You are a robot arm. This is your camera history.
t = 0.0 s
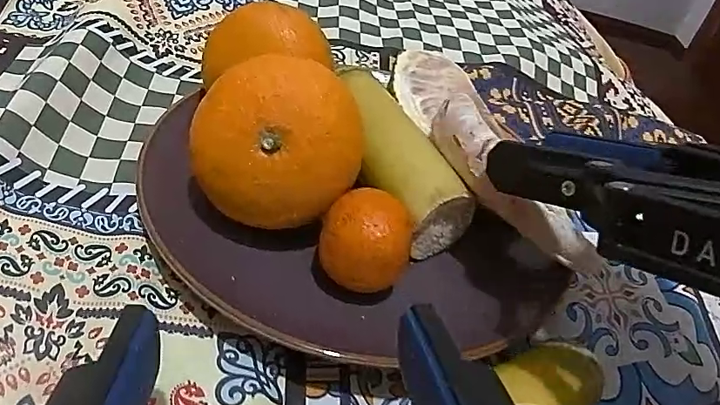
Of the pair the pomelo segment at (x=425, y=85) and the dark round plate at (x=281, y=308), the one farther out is the pomelo segment.
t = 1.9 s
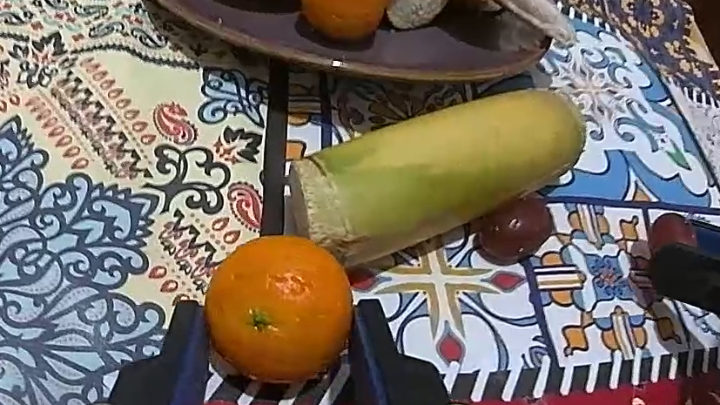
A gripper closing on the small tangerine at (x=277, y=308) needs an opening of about 33 mm.
